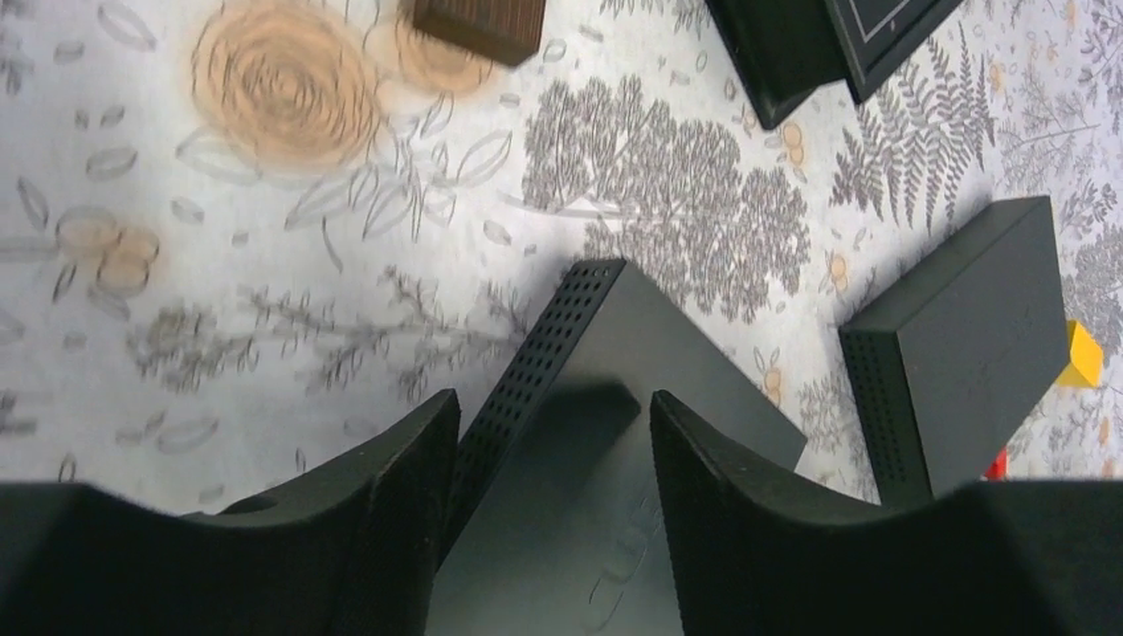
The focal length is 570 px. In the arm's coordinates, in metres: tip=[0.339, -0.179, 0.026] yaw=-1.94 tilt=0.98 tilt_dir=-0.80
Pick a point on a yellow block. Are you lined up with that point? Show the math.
Yellow block: pixel (1086, 354)
Going straight down, the gripper lands at: (555, 395)
Error right in the picture ≈ 0.362 m
Error up in the picture ≈ -0.001 m
Picture right, in the arm's axes = (cos(yaw), sin(yaw)) = (cos(-1.94), sin(-1.94)) = (-0.361, -0.933)
Picture up, in the arm's axes = (-sin(yaw), cos(yaw)) = (0.933, -0.361)
Move = error right · picture right + error up · picture up = 0.362 · (-0.361, -0.933) + (-0.001) · (0.933, -0.361) = (-0.132, -0.337) m
Goal = tip + move = (0.339, -0.179) + (-0.132, -0.337) = (0.207, -0.516) m
Distance to move = √((-0.132)² + (-0.337)²) = 0.362 m
Lined up (within 0.02 m)? 0.362 ≥ 0.02, so no
